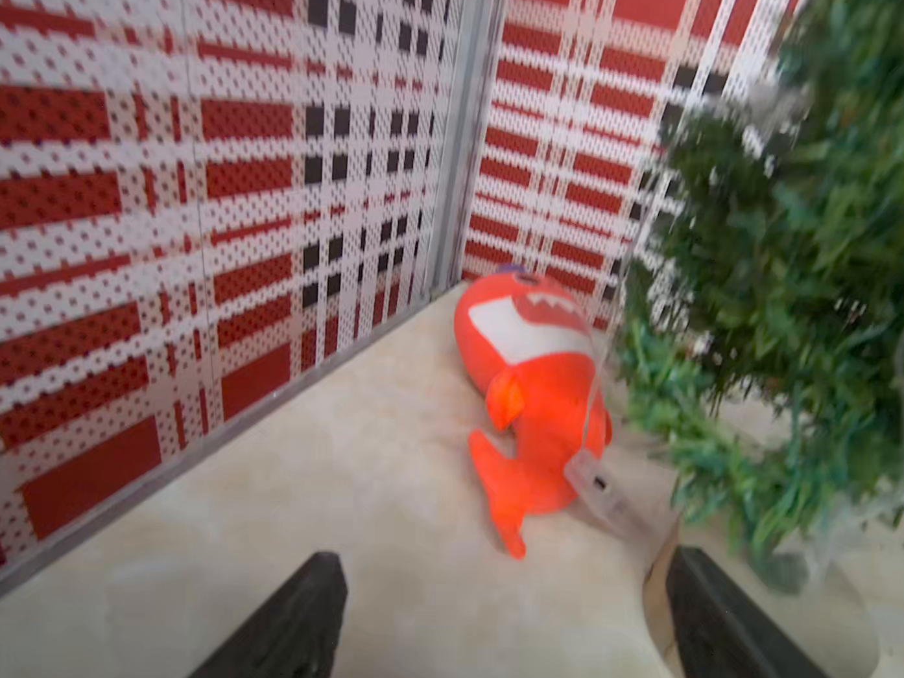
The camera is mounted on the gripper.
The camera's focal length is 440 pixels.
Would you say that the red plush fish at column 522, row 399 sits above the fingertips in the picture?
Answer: Yes.
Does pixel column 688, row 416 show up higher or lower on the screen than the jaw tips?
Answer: Higher.
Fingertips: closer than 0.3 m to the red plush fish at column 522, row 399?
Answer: Yes.
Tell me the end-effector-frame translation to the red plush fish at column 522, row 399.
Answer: Right by 0.012 m, then down by 0.088 m, then forward by 0.182 m.
